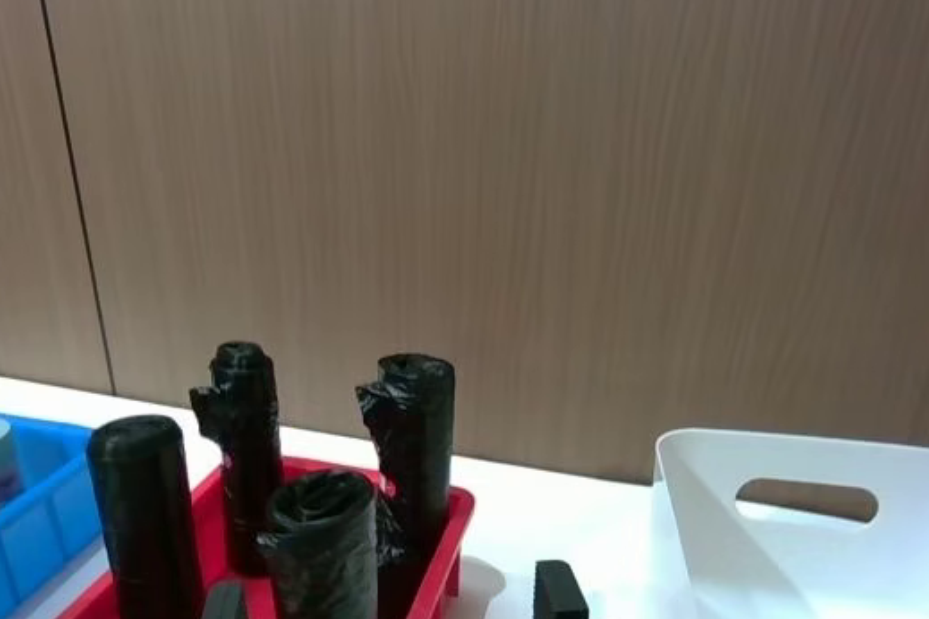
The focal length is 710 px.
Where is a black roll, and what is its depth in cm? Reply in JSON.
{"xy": [136, 462], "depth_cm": 32.9}
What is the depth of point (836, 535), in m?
0.431
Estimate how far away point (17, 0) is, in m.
0.627
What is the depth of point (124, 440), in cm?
33.0
